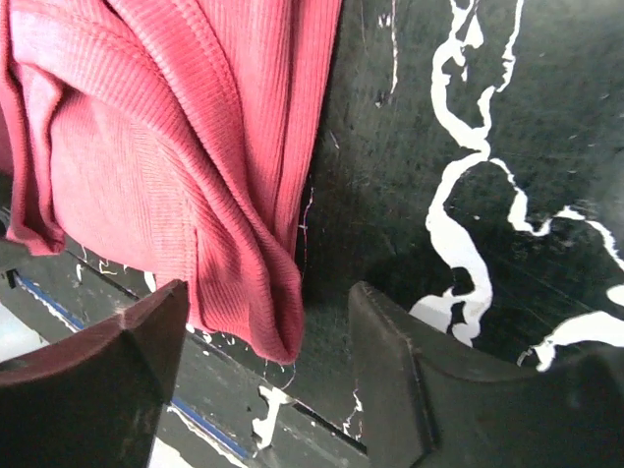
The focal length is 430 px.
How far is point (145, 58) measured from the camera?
0.117 m

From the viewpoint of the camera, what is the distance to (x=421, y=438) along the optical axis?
0.229 feet

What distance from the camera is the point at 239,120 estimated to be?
0.435 ft

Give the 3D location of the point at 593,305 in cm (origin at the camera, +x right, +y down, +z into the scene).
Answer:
(7.4, 1.9, 11.5)

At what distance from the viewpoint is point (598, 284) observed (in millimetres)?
112

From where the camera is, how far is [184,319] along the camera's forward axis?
0.136m

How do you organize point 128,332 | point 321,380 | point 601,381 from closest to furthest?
point 601,381
point 128,332
point 321,380

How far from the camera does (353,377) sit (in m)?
0.174

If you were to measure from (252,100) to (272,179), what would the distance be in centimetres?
2.6

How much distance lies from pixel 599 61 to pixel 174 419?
293mm

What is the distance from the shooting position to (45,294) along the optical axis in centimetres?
34.0

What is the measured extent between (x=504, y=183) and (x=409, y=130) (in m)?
0.030

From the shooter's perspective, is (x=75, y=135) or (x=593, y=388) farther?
(x=75, y=135)

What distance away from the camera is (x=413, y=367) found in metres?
0.075

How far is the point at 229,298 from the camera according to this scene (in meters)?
0.156

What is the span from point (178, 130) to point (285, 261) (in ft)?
0.179

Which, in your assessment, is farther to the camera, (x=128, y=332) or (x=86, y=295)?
(x=86, y=295)

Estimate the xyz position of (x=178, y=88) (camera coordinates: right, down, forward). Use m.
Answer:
(-0.038, -0.041, 0.118)

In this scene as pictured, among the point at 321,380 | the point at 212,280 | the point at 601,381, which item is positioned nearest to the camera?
the point at 601,381

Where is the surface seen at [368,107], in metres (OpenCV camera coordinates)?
(0.017, -0.038, 0.129)

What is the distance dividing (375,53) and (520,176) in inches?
2.04

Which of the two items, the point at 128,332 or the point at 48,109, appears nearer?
the point at 128,332

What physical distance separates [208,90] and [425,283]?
0.090m
